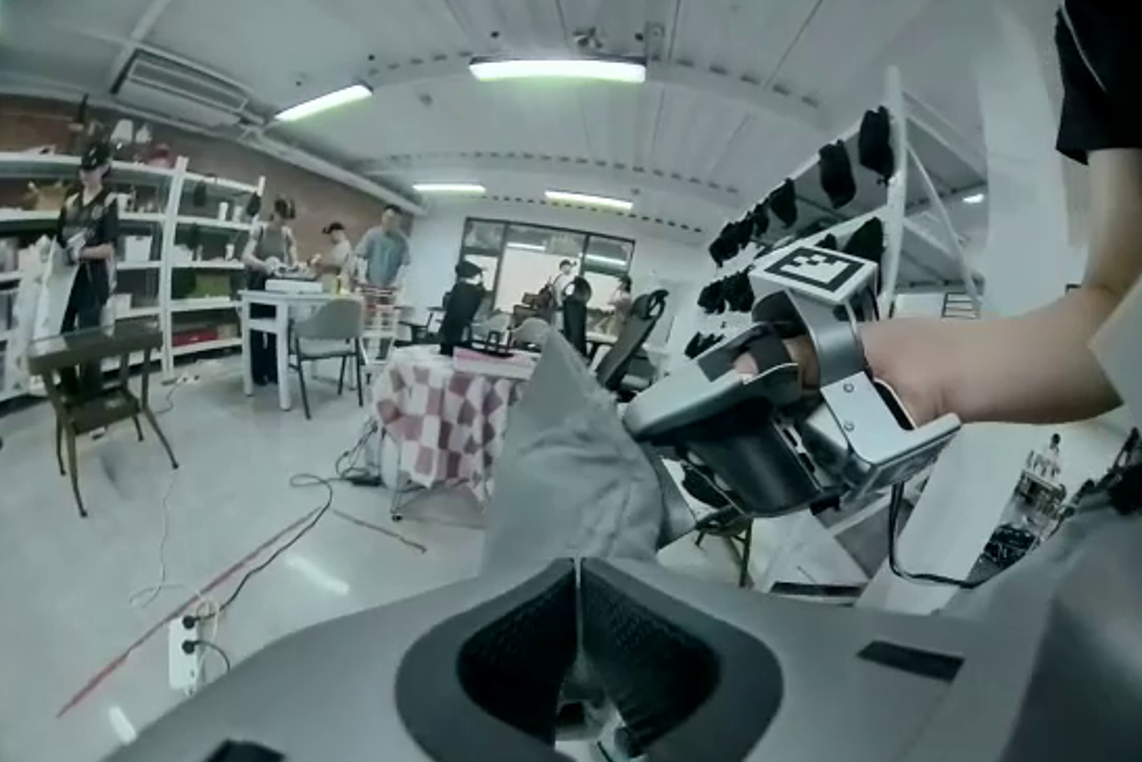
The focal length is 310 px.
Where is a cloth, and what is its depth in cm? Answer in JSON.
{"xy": [445, 416], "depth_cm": 90.2}
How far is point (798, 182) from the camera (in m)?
1.150
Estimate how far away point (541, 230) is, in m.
4.455
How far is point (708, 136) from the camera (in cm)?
230.2
